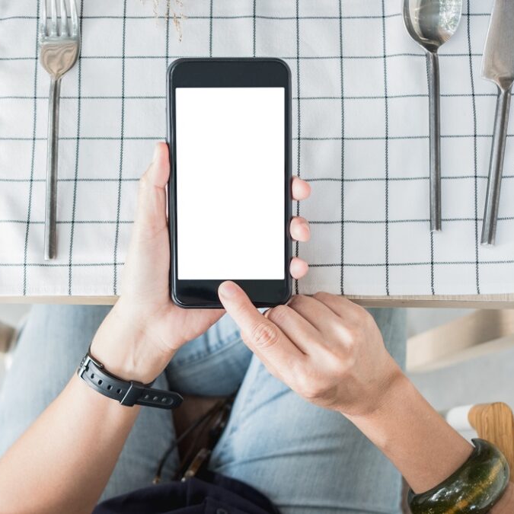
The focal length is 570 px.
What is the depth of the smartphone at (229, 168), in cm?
50.3
